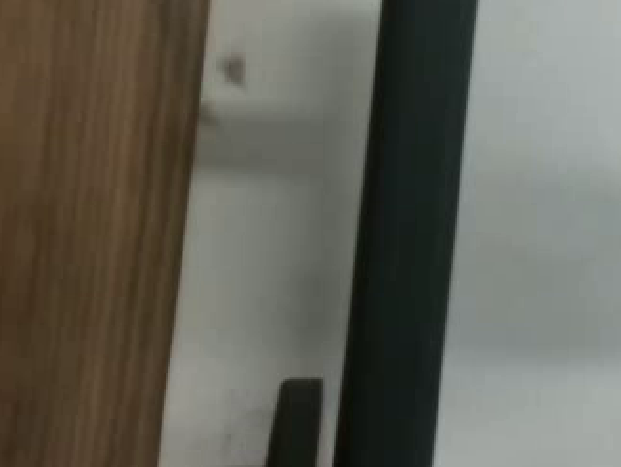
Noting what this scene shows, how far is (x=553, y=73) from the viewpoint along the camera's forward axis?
244 mm

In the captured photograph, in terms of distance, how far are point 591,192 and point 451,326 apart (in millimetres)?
41

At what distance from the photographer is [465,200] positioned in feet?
0.805

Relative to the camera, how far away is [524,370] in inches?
9.48

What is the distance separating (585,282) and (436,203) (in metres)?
0.106

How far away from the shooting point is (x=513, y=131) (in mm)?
245

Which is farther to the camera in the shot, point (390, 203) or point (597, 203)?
point (597, 203)

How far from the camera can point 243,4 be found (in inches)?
10.06

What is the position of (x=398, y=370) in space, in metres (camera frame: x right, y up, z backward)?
(0.011, -0.017, -0.142)

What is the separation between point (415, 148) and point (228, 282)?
11.5 cm

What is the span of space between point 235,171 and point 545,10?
7.6 cm

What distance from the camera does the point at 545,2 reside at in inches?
9.66

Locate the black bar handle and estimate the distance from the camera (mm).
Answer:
[404,129], 144 mm

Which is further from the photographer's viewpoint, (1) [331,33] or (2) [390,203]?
(1) [331,33]

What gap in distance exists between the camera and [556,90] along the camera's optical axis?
24.4 cm

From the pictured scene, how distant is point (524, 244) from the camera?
24.3 cm

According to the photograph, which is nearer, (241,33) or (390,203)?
(390,203)

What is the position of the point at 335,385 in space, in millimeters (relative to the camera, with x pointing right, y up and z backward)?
(5, -32, -247)
